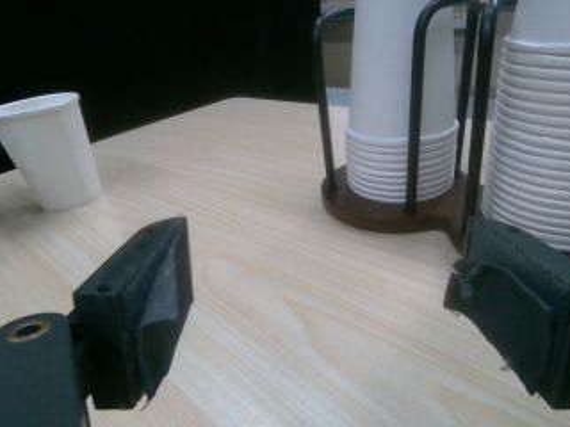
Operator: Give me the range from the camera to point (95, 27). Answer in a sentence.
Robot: The camera sees point (95, 27) at a depth of 106.5 centimetres.
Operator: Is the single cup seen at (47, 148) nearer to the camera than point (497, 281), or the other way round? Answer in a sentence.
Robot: Weighing point (497, 281) against the single cup seen at (47, 148) for camera distance, the nearer is point (497, 281).
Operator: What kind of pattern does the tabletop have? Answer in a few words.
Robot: Light wood grain
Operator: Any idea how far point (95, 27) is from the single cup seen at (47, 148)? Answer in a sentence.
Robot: The Euclidean distance from point (95, 27) to the single cup seen at (47, 148) measures 93.2 centimetres.
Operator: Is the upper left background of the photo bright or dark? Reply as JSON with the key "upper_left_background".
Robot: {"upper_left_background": "dark"}
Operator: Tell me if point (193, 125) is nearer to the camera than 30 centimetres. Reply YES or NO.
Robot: NO
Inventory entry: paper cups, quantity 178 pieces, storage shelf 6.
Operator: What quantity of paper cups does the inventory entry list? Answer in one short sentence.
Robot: The entry lists 178 pieces.
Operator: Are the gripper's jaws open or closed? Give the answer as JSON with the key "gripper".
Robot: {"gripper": "open"}
